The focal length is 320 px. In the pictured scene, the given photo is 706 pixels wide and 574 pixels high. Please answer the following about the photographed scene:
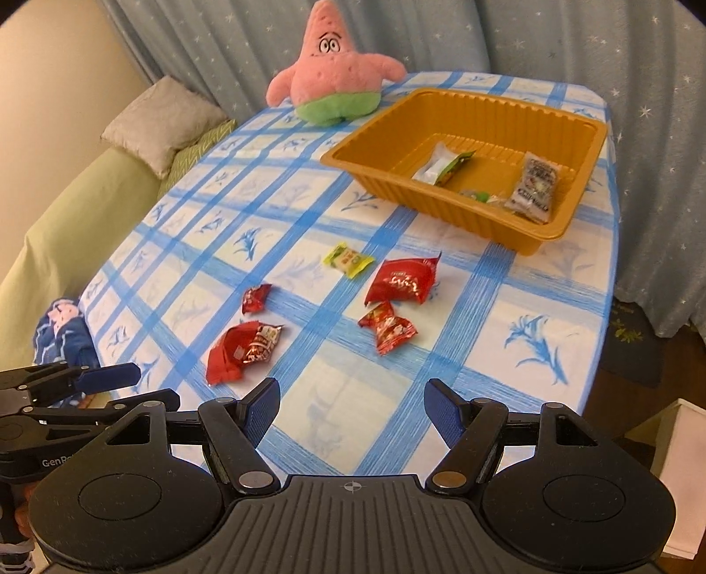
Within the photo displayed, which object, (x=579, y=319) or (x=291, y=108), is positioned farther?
(x=291, y=108)

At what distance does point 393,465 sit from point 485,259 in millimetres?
194

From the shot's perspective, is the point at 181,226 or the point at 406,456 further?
the point at 181,226

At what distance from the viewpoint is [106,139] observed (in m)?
1.039

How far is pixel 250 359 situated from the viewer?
0.286 metres

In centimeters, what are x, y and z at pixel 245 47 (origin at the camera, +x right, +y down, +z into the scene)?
(-36.8, -89.1, 84.3)

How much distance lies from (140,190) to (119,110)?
0.563 metres

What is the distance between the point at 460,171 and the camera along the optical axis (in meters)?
0.362

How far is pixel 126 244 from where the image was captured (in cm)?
58.0

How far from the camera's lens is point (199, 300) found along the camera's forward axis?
0.382m

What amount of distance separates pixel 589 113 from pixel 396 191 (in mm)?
408

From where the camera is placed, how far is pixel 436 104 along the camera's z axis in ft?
1.296

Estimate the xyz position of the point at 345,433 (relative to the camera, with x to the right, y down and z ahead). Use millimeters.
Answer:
(-5, 95, 234)

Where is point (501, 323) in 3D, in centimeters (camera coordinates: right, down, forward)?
(11.8, 1.4, 24.5)

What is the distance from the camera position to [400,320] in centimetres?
25.8

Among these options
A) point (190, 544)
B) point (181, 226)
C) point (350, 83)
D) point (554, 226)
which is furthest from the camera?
point (181, 226)

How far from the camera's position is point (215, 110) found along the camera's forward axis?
120.3 centimetres

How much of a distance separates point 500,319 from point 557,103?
0.469m

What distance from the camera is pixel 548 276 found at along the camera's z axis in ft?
0.830

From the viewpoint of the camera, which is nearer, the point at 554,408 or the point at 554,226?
the point at 554,408

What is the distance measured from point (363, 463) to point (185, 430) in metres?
0.166

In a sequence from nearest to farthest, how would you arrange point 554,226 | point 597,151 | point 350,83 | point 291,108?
1. point 554,226
2. point 597,151
3. point 350,83
4. point 291,108

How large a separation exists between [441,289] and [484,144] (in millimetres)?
244
